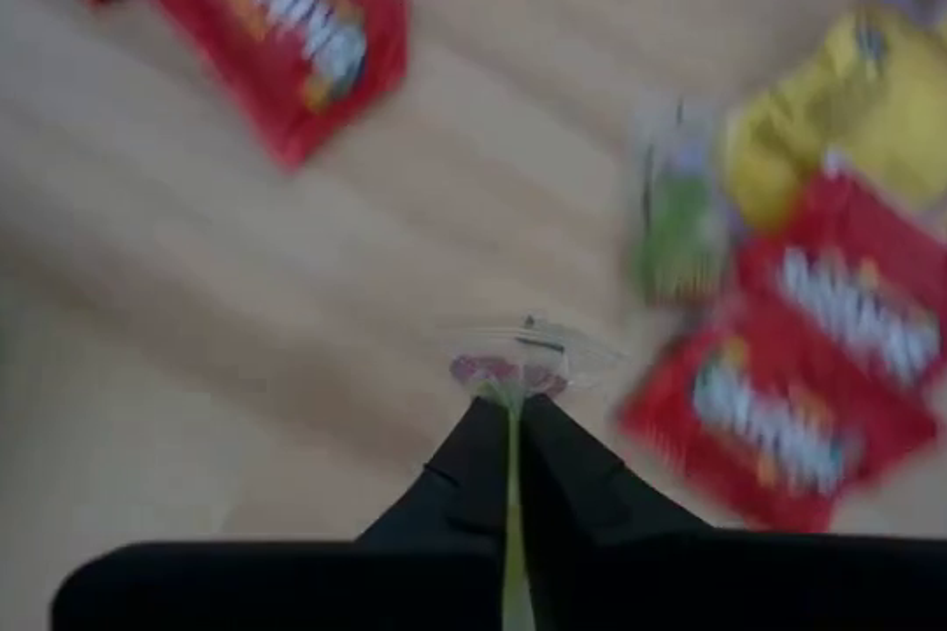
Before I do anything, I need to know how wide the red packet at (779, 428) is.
8cm
